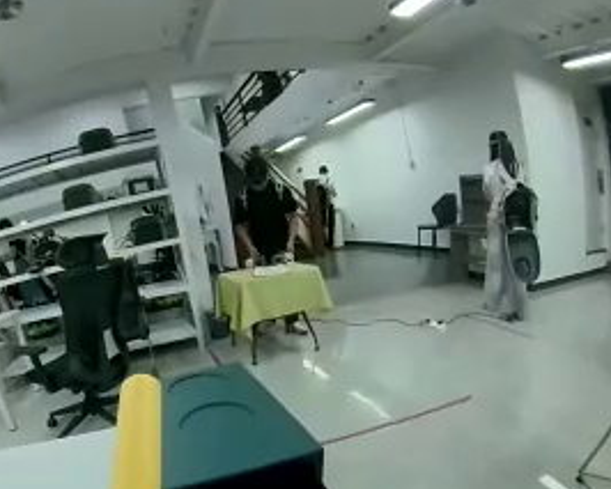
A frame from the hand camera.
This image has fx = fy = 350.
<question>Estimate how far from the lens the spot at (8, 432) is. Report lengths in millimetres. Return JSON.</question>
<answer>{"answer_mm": 1439}</answer>
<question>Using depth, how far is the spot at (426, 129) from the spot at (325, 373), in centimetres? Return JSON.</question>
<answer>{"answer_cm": 397}</answer>
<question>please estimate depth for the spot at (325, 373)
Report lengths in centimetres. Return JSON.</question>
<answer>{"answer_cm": 239}</answer>
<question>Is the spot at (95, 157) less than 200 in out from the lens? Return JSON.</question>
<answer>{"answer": true}</answer>
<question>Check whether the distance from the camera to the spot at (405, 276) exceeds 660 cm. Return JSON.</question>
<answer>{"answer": false}</answer>
